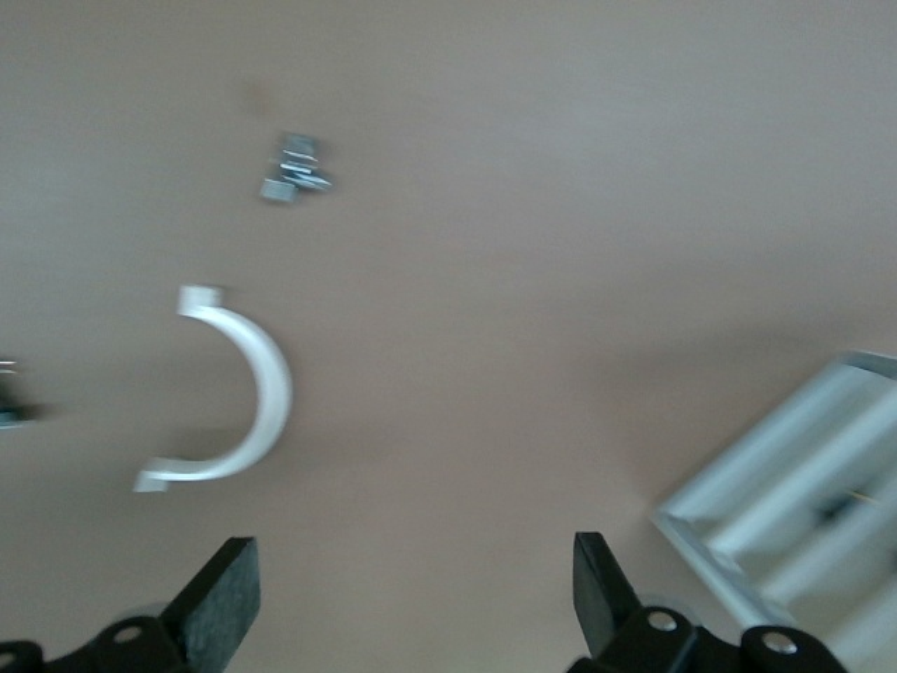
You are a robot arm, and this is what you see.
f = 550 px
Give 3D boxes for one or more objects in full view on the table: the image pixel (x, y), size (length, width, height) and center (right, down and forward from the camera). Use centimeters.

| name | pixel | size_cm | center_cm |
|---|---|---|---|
| white curved plastic handle | [266, 362] | [20.4, 11.7, 1.6] | [-20.8, 6.4, 49.7] |

